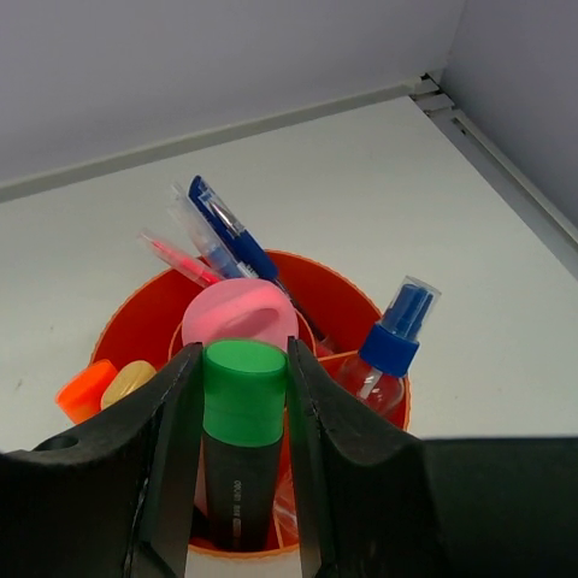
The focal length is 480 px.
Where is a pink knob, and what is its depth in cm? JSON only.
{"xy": [239, 317], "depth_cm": 16.5}
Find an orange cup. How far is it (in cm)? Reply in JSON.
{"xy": [131, 324], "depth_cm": 24.4}
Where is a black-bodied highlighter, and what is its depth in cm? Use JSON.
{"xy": [236, 483], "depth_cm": 15.7}
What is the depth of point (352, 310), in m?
0.257
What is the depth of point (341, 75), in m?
0.498
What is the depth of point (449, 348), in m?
0.331
